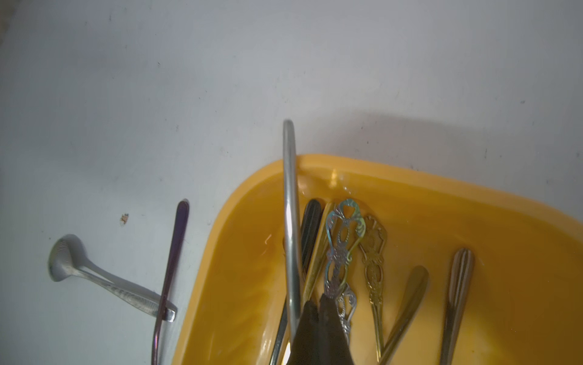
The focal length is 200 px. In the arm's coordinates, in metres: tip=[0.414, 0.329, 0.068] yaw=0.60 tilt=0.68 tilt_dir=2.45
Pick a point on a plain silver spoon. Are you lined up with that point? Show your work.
Plain silver spoon: at (61, 266)
Going straight down, the gripper lands at: (318, 285)
Gap right in the image ≈ -0.259 m
Gap up in the image ≈ -0.001 m
Image right, in the arm's axes = (cos(yaw), sin(yaw)) = (cos(0.60), sin(0.60)) = (0.825, 0.565)
Image up, in the arm's axes = (-sin(yaw), cos(yaw)) = (-0.565, 0.825)
Move = gap right × image right + gap up × image up = -0.259 × (0.825, 0.565) + (-0.001) × (-0.565, 0.825) = (-0.213, -0.147) m
Goal = tip + move = (0.414, 0.329) + (-0.213, -0.147) = (0.201, 0.182) m
Length of the move = √((-0.213)² + (-0.147)²) = 0.259 m
Lined up (within 0.02 m)? 0.259 ≥ 0.02, so no
